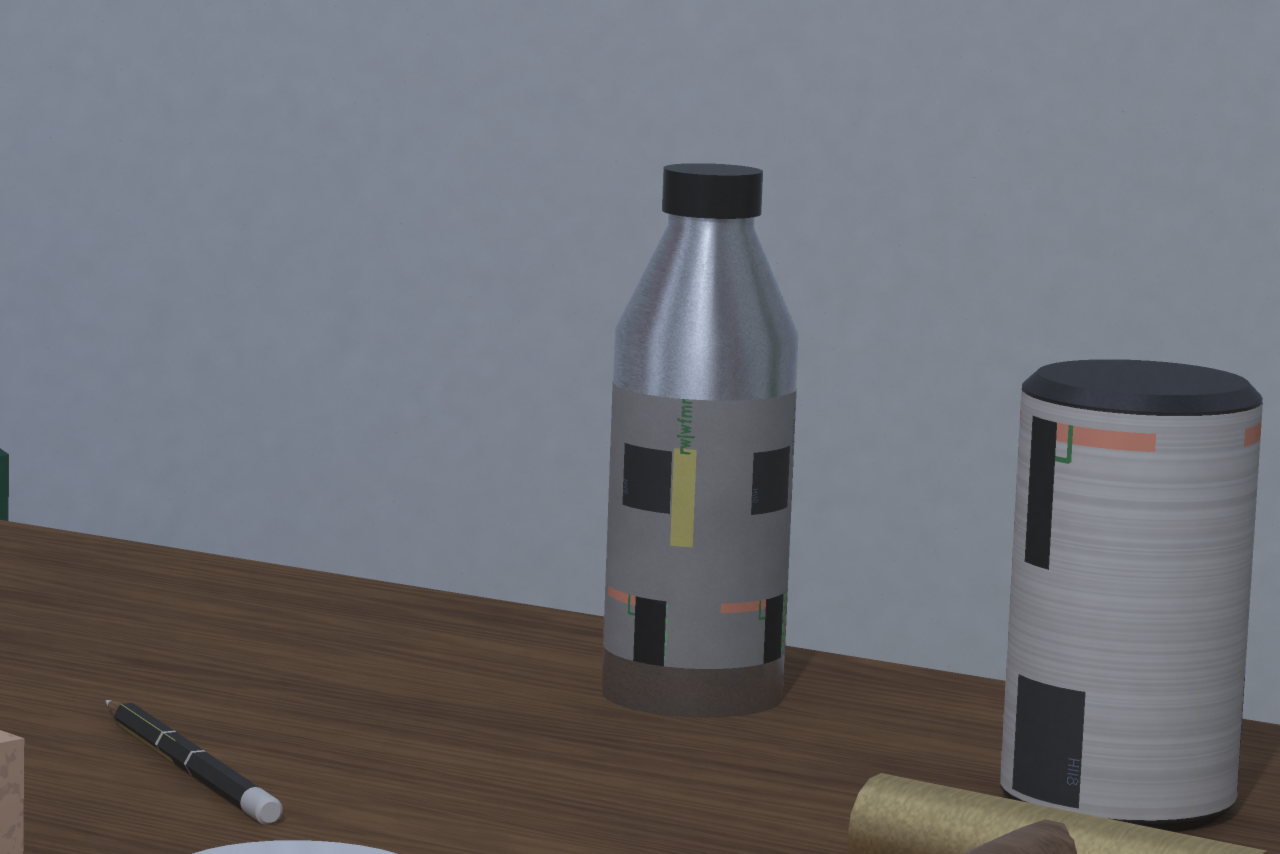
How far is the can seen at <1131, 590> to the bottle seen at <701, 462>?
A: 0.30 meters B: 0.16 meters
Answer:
B
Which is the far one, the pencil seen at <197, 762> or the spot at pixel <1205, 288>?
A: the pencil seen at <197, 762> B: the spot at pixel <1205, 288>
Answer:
B
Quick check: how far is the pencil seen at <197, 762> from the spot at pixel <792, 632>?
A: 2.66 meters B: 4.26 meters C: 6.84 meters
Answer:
A
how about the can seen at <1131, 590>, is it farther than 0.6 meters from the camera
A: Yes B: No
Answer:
A
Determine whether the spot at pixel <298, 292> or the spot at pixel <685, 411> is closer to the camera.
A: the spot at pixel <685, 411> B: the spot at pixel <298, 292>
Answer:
A
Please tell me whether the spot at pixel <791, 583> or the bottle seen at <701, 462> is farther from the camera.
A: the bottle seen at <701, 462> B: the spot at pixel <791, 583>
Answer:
B
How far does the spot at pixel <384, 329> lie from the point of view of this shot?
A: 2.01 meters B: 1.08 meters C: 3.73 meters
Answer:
C
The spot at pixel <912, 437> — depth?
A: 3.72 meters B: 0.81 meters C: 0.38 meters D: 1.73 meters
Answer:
A
